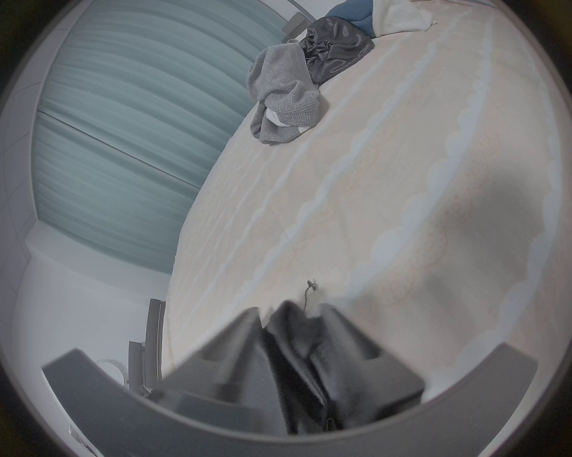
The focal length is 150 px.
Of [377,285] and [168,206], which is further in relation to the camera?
[168,206]

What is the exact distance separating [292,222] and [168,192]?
1.656 meters

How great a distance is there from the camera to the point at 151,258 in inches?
67.13

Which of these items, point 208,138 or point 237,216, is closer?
point 237,216

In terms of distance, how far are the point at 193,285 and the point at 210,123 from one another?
1280 millimetres

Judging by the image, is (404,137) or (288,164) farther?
(288,164)

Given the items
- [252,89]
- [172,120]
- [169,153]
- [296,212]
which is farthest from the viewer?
[169,153]

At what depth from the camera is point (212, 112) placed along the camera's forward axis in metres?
0.986

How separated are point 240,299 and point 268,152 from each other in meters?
0.246

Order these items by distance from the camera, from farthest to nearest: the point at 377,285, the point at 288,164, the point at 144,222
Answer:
the point at 144,222
the point at 288,164
the point at 377,285

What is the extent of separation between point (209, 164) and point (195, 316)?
1.347m

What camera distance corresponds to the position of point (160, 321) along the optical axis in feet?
5.005

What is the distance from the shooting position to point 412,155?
83 mm

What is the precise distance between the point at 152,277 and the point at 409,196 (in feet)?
9.136

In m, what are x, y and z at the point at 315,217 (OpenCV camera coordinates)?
(0.026, -0.010, 0.133)

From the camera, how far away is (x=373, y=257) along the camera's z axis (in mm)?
87

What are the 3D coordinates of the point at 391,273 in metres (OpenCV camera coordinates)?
(0.060, 0.025, 0.075)

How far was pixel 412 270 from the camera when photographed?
6.8 centimetres

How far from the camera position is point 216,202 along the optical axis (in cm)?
44.8

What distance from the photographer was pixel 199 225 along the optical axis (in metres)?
0.532

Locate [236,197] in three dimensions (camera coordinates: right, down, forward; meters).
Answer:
(-0.100, -0.065, 0.305)

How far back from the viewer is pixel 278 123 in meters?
0.218

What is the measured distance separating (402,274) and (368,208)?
0.049 metres
